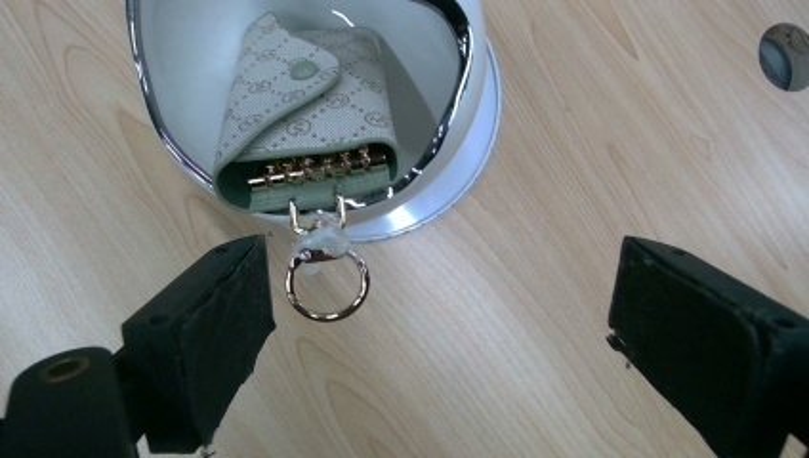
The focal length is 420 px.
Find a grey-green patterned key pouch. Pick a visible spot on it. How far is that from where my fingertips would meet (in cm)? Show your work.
Where the fingertips would meet: pixel (436, 260), depth ≈ 11.2 cm
Grey-green patterned key pouch: pixel (308, 138), depth ≈ 13.8 cm
Forward = object depth - fingertip depth = 13.8 - 11.2 = 2.6 cm
Right of the fingertips ≈ -4.1 cm
Down from the fingertips ≈ -3.9 cm
Total distance = √(forward² + right² + down²) = √(2.6² + (-4.1)² + (-3.9)²) = 6.2 cm
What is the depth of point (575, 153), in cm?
25.8
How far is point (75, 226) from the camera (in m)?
0.211
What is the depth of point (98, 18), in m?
0.219
